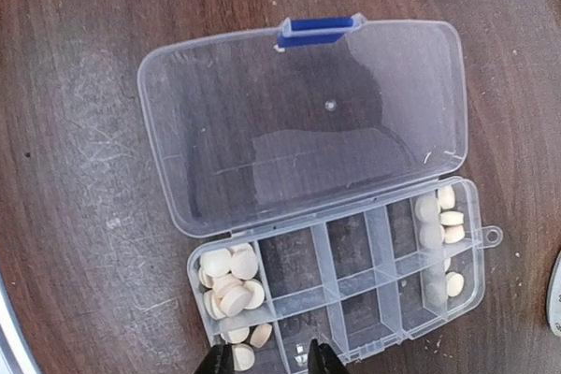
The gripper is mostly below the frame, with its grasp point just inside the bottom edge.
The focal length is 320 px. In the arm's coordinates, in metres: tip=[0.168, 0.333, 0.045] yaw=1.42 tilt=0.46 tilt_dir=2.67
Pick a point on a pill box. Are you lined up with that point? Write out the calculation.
Pill box: pixel (302, 134)
Going straight down, the gripper lands at: (261, 328)
Gap right in the image ≈ 0.021 m
Gap up in the image ≈ 0.077 m
Image right, in the arm's axes = (cos(yaw), sin(yaw)) = (cos(1.42), sin(1.42)) = (0.150, 0.989)
Image up, in the arm's axes = (-sin(yaw), cos(yaw)) = (-0.989, 0.150)
Move = gap right * image right + gap up * image up = 0.021 * (0.150, 0.989) + 0.077 * (-0.989, 0.150) = (-0.073, 0.032) m
Goal = tip + move = (0.168, 0.333) + (-0.073, 0.032) = (0.095, 0.365) m
Distance to move = sqrt((-0.073)^2 + 0.032^2) = 0.080 m
Lined up (within 0.02 m)? 0.080 >= 0.02, so no
